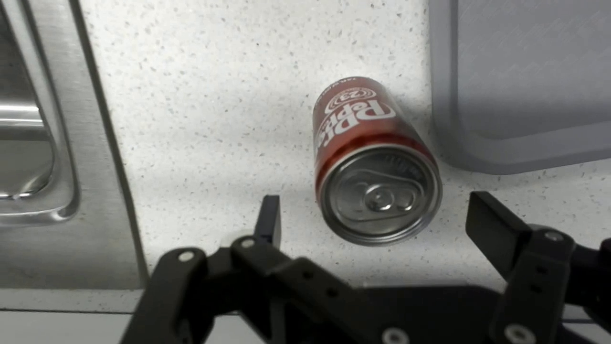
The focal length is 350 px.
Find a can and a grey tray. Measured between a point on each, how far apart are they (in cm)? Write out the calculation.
Can: pixel (376, 171), depth ≈ 14.6 cm
Grey tray: pixel (521, 51), depth ≈ 22.0 cm
Difference in the image plane ≈ 13.0 cm
Depth difference = 22.0 - 14.6 = 7.4 cm
Straight-line distance = √(difference in the image plane² + depth difference²) = √(13.0² + 7.4²) = 15.0 cm
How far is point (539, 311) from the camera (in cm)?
7.4
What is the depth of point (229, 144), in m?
0.256
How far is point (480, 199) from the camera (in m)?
0.147
